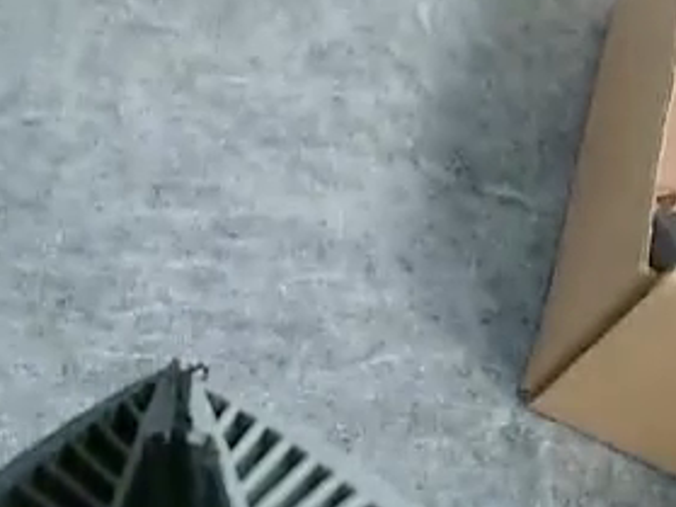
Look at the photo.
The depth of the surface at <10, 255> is 22 cm.
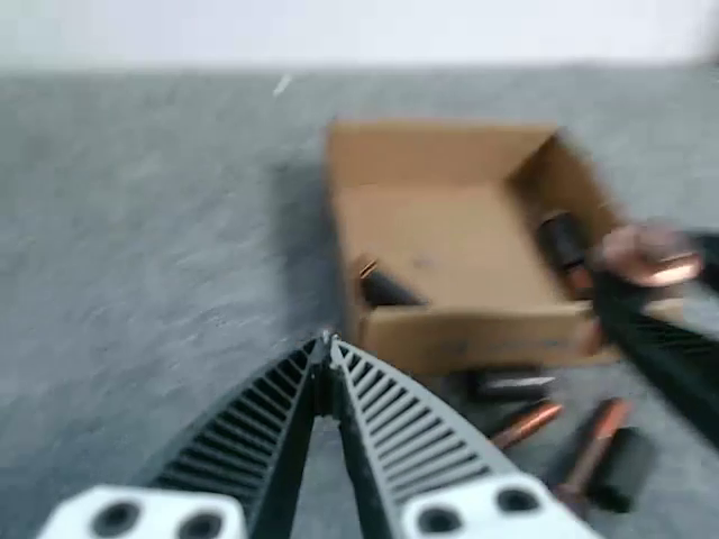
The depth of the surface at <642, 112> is 46 cm.
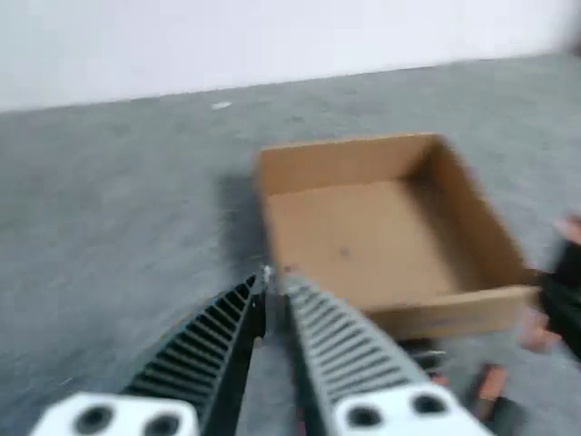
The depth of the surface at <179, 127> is 42 cm.
